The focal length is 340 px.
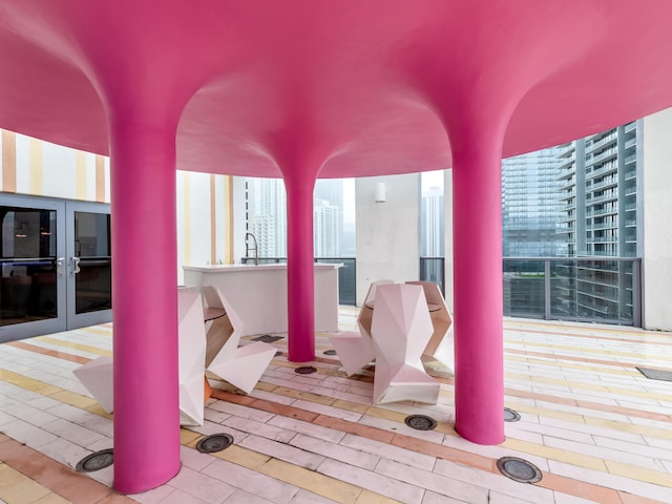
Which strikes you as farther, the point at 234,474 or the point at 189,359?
the point at 189,359

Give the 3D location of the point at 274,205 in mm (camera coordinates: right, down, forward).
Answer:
(-1745, -1327, 9602)

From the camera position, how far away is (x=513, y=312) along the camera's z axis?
639 cm

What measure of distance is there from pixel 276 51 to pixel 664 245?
6.21m

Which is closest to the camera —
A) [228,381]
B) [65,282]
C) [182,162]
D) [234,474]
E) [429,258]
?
[234,474]

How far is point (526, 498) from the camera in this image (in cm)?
175

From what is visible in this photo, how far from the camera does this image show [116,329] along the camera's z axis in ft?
6.19

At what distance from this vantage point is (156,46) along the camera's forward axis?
1.78 metres

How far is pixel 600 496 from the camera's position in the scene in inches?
69.5

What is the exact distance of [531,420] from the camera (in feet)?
8.39

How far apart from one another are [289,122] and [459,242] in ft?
6.42

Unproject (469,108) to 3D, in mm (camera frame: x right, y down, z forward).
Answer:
(887, -950, 2240)

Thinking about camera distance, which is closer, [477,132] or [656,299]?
[477,132]

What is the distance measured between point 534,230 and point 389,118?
4.78 m

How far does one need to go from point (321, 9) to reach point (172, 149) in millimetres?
1138

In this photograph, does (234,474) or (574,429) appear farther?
(574,429)

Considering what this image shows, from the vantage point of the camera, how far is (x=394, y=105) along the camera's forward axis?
287cm

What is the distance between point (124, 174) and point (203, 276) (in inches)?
136

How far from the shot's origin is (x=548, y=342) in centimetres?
462

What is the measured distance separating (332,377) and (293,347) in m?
0.71

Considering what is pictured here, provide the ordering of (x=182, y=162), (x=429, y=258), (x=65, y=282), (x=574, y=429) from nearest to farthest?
(x=574, y=429), (x=182, y=162), (x=65, y=282), (x=429, y=258)

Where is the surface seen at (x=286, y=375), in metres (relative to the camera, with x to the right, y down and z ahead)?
(-0.53, 1.30, 3.56)

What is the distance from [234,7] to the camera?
165cm
